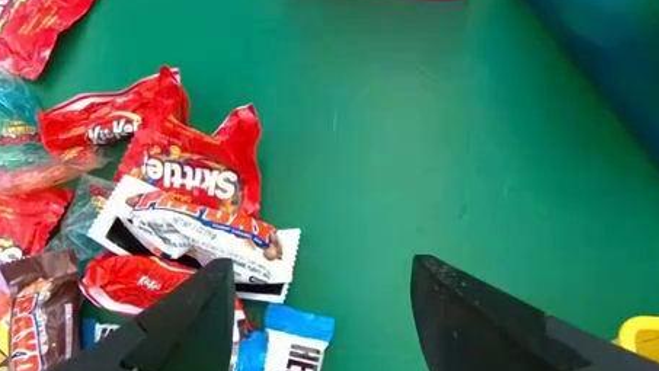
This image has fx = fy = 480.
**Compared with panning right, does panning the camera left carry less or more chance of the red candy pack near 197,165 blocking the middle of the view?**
more

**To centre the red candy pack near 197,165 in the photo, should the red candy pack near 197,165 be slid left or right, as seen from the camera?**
right

